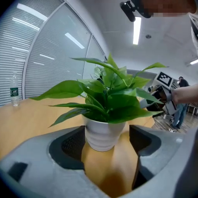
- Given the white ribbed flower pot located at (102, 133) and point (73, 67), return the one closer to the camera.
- The white ribbed flower pot located at (102, 133).
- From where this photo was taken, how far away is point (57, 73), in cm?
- 80.7 centimeters.
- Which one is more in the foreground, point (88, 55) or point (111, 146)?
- Point (111, 146).
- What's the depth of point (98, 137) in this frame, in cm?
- 10.1 centimeters.
